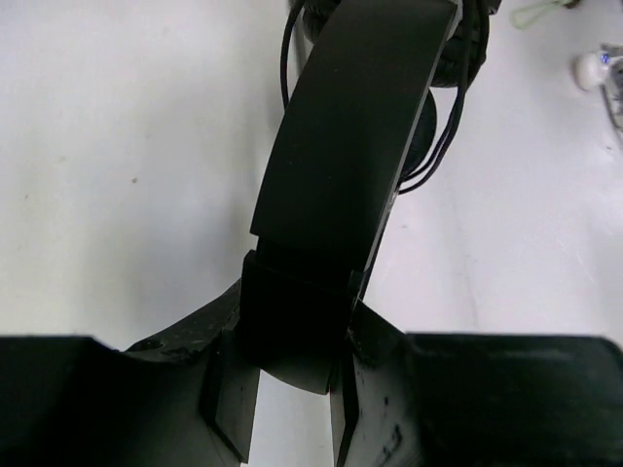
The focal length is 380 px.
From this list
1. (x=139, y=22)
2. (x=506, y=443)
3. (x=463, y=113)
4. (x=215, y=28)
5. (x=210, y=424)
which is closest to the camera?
(x=506, y=443)

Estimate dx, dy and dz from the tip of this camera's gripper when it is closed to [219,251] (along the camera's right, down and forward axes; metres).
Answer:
(-0.066, -0.005, 0.151)

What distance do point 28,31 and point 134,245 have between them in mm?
180

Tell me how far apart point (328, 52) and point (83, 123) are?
271 millimetres

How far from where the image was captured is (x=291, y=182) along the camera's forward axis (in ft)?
0.26

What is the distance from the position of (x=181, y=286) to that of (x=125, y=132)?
127mm

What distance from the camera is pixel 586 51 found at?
566mm

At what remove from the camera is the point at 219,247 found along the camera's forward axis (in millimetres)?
301

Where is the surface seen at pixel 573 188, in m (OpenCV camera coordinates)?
(0.335, -0.062, 0.484)

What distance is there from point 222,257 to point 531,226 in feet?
1.16

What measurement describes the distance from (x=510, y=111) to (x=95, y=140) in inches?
17.97

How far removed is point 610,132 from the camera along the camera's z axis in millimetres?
542

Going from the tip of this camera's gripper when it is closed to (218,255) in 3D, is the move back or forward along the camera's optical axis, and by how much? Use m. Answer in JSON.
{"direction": "forward", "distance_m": 0.150}

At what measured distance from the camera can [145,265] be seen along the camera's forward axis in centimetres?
27.8

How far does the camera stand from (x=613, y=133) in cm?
54.4

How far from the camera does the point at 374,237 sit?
0.07m

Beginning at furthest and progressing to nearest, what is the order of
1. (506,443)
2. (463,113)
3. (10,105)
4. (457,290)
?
1. (463,113)
2. (457,290)
3. (10,105)
4. (506,443)

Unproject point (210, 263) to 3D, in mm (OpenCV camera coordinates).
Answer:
(-78, 20, 296)

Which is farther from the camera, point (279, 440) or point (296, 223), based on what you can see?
point (279, 440)

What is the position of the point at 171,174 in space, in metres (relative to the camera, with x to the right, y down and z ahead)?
(-0.110, -0.049, 0.300)

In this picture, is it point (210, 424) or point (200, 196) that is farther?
point (200, 196)

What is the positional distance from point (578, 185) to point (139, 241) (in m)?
0.52

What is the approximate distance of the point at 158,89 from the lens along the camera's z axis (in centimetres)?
31.0

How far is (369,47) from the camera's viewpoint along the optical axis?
79mm

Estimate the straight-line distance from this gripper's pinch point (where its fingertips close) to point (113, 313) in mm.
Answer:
178

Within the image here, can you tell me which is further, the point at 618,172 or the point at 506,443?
the point at 618,172

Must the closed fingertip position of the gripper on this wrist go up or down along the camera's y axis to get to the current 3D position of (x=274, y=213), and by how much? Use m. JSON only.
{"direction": "up", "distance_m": 0.022}
